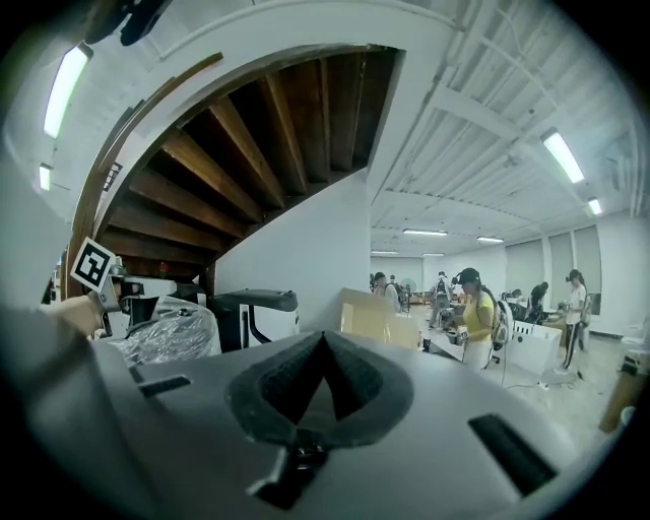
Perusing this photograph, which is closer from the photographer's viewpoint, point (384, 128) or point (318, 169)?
point (384, 128)

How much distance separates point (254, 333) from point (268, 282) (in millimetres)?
653

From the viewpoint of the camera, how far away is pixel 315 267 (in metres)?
1.56

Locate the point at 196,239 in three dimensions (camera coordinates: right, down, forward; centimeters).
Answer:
(-110.9, -16.7, 110.4)

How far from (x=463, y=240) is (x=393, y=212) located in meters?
2.78

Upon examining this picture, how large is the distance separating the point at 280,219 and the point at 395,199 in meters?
1.93

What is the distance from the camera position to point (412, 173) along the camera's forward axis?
1.67m

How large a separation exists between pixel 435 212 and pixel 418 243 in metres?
1.76

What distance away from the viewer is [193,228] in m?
1.06

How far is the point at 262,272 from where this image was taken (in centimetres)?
154.6

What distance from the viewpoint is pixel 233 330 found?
94.4 centimetres

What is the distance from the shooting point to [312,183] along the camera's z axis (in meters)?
1.53

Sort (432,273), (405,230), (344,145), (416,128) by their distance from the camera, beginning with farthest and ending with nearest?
1. (432,273)
2. (405,230)
3. (344,145)
4. (416,128)

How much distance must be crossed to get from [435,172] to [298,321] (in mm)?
2357

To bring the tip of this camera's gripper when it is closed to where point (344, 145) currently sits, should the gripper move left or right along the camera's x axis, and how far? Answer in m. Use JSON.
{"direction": "right", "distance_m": 0.191}

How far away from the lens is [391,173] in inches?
56.31

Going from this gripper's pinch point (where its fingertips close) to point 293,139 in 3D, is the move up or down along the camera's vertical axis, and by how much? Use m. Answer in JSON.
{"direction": "up", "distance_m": 0.846}

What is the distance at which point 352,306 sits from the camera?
3.235 ft

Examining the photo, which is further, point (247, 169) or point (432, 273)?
point (432, 273)

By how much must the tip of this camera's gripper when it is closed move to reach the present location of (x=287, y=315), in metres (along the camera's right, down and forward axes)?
(-0.258, 0.372, 0.975)

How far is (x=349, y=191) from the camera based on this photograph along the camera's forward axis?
63.23 inches

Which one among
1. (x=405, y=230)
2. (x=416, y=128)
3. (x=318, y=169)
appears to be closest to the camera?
(x=416, y=128)

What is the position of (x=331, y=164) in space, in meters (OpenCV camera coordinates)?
(0.082, -0.957, 1.403)

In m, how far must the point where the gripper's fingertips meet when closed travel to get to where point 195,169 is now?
0.99

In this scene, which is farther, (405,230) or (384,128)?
(405,230)

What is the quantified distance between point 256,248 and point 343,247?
0.93 metres

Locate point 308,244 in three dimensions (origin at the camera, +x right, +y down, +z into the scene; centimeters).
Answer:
(-15.8, -14.5, 156.7)
